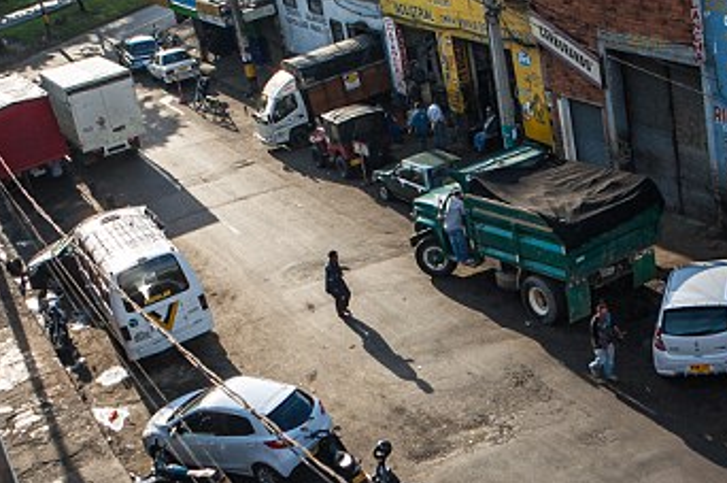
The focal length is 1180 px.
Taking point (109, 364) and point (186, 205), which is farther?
point (186, 205)

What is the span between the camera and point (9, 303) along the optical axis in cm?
2507

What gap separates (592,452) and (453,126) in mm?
18516

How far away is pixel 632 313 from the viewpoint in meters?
23.2

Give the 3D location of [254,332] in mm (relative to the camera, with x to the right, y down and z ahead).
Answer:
(-2383, 1995, 25720)

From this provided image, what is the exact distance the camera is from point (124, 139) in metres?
38.9

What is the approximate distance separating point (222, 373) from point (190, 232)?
9.08 m

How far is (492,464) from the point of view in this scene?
754 inches

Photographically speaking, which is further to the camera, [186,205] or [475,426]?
[186,205]

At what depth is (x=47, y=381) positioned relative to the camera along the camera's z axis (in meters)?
17.4

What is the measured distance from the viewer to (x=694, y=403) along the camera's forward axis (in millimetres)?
19796

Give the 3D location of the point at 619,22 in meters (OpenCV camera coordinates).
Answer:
(5.76, -4.92, 26.46)

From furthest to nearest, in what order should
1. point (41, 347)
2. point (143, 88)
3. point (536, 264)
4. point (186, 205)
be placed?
point (143, 88)
point (186, 205)
point (536, 264)
point (41, 347)

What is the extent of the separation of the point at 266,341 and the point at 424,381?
174 inches

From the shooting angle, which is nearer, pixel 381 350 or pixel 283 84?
pixel 381 350

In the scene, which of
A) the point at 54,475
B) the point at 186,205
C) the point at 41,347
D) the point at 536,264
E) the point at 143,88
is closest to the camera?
the point at 54,475

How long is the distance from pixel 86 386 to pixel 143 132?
680 inches

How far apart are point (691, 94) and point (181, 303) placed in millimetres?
11905

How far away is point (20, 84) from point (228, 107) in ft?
25.6

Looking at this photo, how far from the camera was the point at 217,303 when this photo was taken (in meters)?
27.7

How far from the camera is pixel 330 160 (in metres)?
35.6

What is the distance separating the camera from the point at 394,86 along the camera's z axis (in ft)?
126

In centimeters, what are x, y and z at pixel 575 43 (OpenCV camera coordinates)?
(507, -473, 2820)
